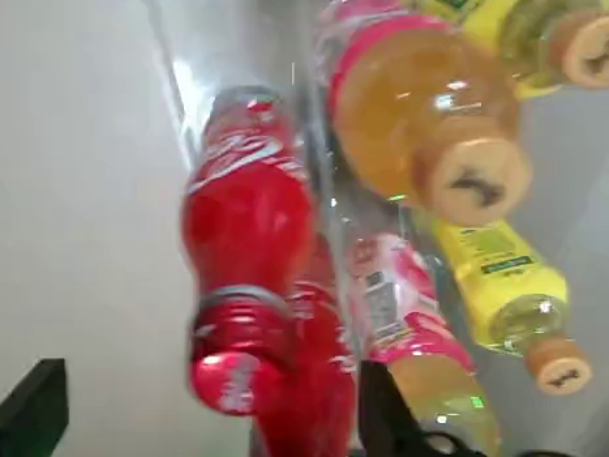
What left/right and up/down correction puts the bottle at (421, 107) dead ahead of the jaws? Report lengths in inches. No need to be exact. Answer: right 3 inches, up 3 inches
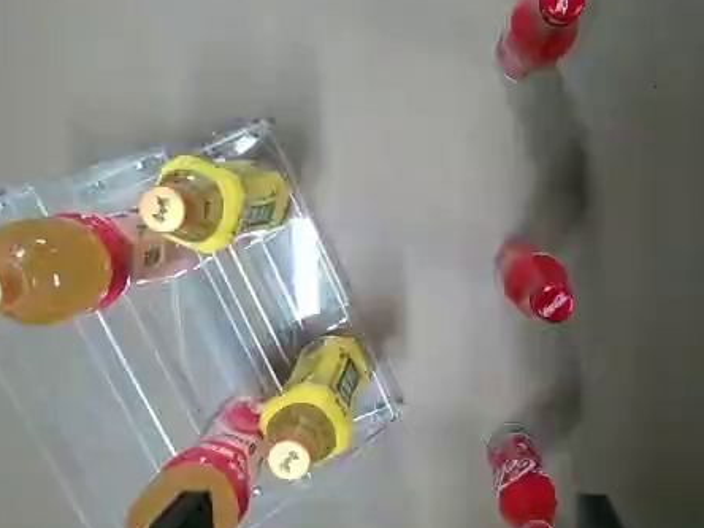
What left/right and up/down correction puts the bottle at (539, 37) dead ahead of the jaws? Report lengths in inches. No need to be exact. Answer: right 3 inches, up 8 inches
